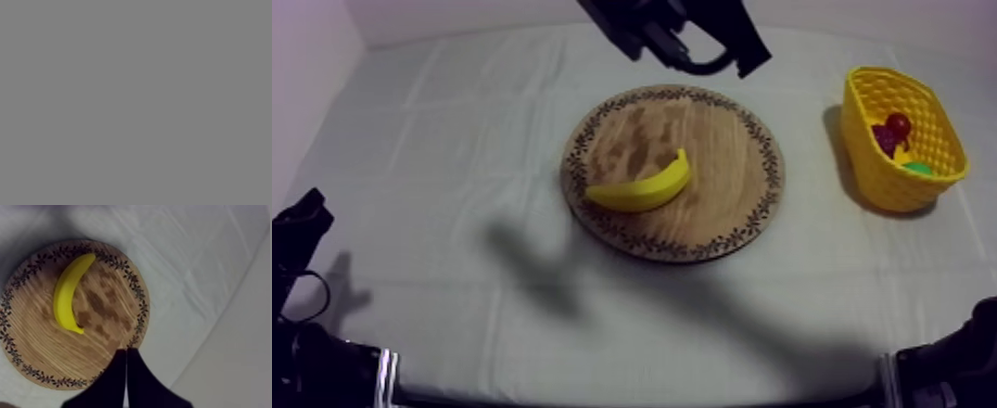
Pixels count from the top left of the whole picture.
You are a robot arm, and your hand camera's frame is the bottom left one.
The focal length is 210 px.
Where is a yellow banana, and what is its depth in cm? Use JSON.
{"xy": [67, 293], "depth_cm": 32.2}
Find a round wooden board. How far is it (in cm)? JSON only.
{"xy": [109, 286], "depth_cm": 39.2}
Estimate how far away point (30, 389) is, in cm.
37.6
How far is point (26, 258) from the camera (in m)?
0.303
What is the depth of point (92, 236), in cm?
34.7
